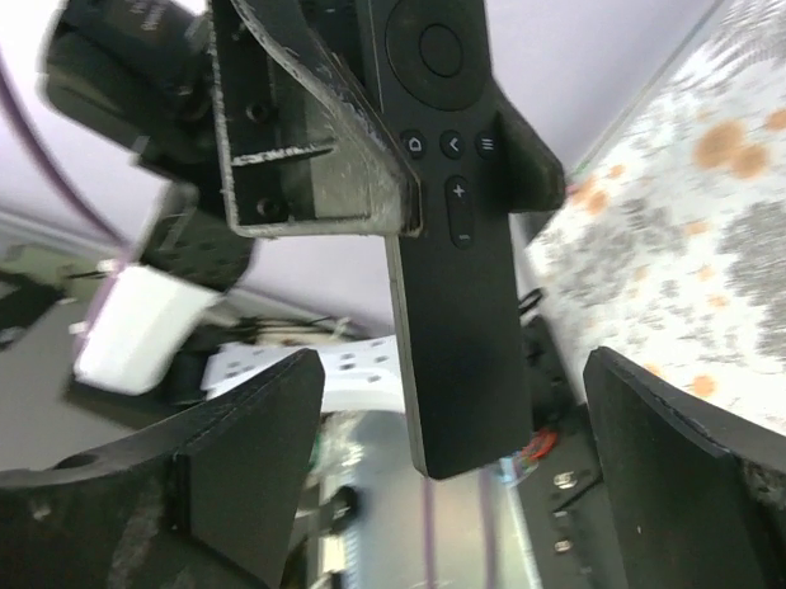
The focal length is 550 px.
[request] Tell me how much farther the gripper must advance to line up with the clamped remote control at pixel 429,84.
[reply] approximately 0.057m
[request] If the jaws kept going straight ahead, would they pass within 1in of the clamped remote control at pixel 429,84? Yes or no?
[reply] no
